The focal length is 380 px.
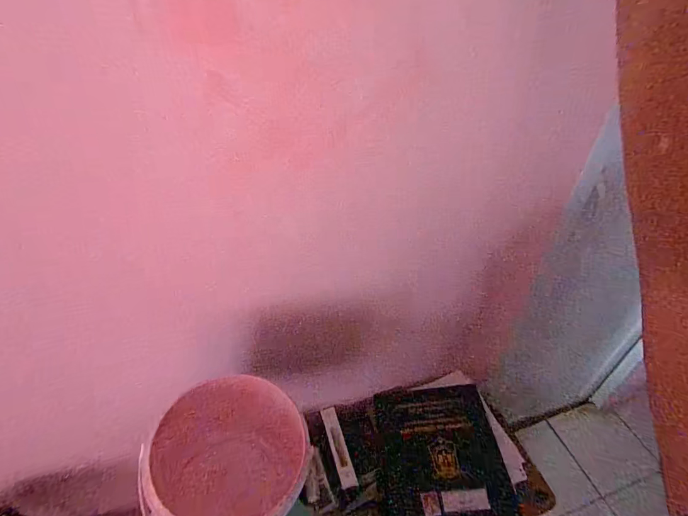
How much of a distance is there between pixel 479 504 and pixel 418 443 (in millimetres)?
164

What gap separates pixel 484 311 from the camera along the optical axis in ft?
3.11

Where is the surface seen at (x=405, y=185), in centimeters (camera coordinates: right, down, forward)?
(15.2, -17.9, 94.8)

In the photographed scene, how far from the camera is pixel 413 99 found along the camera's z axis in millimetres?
851

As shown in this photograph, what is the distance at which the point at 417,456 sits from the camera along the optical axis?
0.85 meters

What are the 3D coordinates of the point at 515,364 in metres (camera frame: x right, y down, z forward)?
(0.402, 0.250, 0.900)

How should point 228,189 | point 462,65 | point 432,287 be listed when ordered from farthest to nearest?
point 432,287
point 228,189
point 462,65

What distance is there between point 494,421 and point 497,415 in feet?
0.05

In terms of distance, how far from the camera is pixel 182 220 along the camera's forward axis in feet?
2.92

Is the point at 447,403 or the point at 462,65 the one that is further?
the point at 447,403

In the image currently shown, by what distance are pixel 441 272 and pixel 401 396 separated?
32.2 cm

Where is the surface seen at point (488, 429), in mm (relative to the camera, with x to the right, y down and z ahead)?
(333, 395, 885)

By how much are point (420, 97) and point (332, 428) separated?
777mm

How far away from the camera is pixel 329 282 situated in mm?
996

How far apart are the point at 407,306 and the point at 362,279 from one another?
138mm

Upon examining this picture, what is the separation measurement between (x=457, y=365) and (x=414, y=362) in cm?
10.7

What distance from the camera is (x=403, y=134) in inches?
35.42

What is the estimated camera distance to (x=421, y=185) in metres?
0.94

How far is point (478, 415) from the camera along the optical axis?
35.43 inches

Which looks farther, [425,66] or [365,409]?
[365,409]

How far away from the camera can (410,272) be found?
1002 millimetres

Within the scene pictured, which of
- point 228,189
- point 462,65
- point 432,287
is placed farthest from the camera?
point 432,287
